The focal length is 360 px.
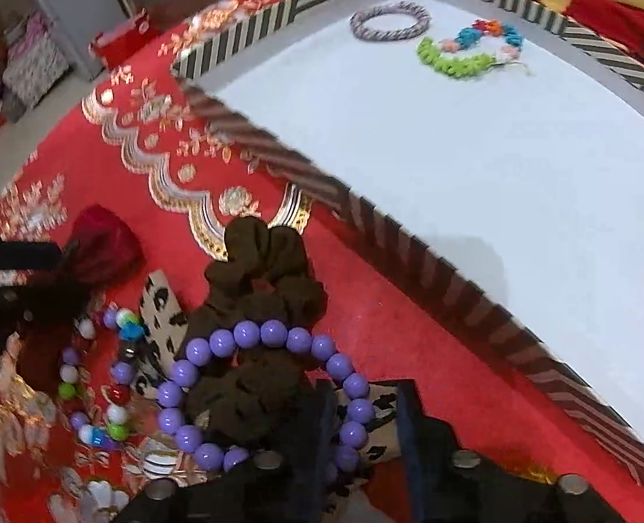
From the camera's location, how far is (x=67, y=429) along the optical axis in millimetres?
138

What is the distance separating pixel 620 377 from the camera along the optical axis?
108 millimetres

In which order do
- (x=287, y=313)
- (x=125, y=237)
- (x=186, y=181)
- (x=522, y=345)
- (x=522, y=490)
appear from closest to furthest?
(x=522, y=490) → (x=522, y=345) → (x=287, y=313) → (x=125, y=237) → (x=186, y=181)

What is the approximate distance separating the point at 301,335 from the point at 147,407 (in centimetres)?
8.2

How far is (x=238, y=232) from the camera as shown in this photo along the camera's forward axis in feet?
0.434

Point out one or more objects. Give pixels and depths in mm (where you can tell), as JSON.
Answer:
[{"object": "brown scrunchie", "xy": [261, 260], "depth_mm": 128}, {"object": "purple bead bracelet", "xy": [261, 335]}]

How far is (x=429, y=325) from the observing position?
13.4 cm

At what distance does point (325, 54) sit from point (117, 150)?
0.517ft

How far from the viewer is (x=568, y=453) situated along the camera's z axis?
102mm

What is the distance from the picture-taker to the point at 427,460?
0.074m

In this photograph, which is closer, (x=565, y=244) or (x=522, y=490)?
(x=522, y=490)

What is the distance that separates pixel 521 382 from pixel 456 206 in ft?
0.268

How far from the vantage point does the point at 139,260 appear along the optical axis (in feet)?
0.560

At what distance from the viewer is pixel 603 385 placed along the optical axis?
0.109 metres

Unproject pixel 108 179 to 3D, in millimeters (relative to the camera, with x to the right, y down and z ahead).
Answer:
(-143, -58, 205)

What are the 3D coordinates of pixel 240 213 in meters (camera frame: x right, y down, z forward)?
(-0.040, -0.024, 0.170)

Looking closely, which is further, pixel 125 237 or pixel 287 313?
pixel 125 237
